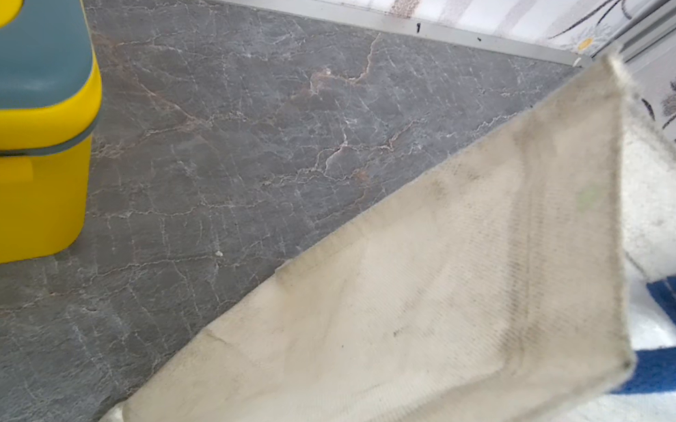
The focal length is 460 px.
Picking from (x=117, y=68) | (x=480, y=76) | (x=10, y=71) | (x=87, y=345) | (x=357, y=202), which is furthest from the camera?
(x=480, y=76)

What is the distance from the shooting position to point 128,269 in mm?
254

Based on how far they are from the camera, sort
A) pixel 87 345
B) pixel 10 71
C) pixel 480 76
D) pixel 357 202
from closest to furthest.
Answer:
pixel 10 71 → pixel 87 345 → pixel 357 202 → pixel 480 76

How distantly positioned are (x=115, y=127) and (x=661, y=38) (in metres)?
0.716

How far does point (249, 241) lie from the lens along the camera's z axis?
30.0 cm

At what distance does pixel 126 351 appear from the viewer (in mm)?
240

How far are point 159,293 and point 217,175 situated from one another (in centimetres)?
8.3

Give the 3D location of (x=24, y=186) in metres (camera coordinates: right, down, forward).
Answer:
(-0.119, -0.008, 0.169)

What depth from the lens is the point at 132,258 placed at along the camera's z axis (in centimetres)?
25.7

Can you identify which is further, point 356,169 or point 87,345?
point 356,169

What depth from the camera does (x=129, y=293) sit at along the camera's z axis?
0.819ft

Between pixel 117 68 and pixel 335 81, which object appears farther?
pixel 335 81

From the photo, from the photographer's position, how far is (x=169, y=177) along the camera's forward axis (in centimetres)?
28.3

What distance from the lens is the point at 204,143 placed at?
0.302 m

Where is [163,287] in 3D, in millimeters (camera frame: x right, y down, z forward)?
(-103, 43, 261)

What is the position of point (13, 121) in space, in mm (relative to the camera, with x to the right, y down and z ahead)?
(-100, -25, 137)

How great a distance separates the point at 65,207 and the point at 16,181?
48mm

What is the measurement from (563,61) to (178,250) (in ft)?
1.647

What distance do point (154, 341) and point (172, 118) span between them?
132mm

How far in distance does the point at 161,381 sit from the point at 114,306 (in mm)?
48

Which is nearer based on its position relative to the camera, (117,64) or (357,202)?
(117,64)

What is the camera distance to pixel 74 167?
0.171 m

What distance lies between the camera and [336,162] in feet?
1.176
